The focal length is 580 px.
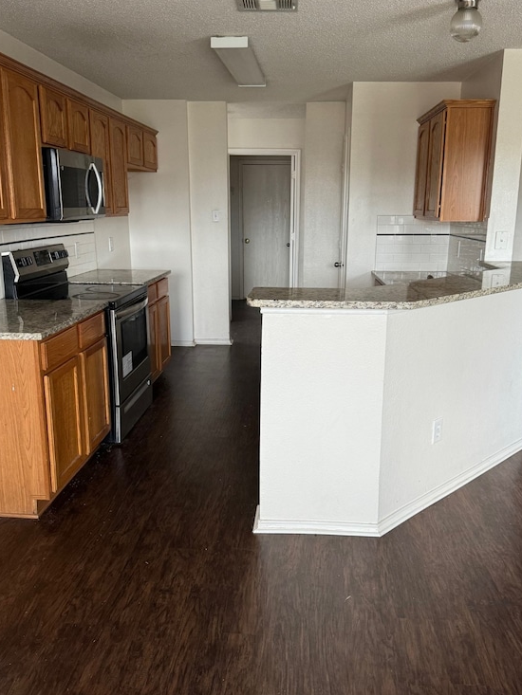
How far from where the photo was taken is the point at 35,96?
3053 mm

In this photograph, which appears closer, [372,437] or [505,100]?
[372,437]

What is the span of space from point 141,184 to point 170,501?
3.60 meters

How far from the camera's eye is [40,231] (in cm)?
381

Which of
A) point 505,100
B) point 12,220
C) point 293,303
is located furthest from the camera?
point 505,100

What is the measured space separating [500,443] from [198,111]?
3997mm

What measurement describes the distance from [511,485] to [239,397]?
2.03 metres

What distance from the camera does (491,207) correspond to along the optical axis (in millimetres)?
3783

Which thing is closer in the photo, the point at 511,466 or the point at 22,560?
the point at 22,560

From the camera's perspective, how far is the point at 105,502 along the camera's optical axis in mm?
2917

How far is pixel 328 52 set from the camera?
12.0 ft

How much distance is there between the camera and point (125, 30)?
320cm

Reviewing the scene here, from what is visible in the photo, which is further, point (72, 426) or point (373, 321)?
point (72, 426)

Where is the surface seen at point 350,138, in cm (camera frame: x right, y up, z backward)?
(74, 172, -473)

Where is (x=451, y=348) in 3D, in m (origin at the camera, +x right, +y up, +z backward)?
(0.90, 0.00, -2.73)

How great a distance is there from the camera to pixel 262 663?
1.89 meters

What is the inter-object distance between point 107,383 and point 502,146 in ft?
9.54

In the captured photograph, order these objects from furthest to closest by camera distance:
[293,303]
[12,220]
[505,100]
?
[505,100] → [12,220] → [293,303]

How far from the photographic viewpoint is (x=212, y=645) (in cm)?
196

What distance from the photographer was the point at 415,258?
15.7ft

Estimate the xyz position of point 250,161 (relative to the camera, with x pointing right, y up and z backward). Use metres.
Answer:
(-0.15, 2.63, -8.17)

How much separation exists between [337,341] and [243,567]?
99 centimetres

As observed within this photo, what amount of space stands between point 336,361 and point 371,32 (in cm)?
203
